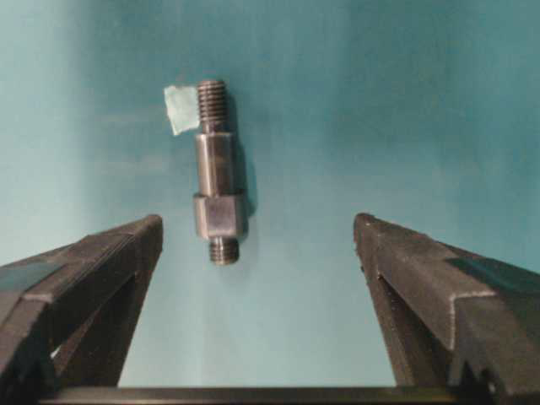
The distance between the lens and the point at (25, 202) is 0.190 m.
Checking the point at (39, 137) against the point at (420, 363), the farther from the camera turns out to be the point at (39, 137).
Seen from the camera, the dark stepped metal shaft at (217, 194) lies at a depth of 0.183 m.
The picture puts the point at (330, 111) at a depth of 0.190 m.
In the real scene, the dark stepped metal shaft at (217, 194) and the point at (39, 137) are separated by 0.063 m, point to point.
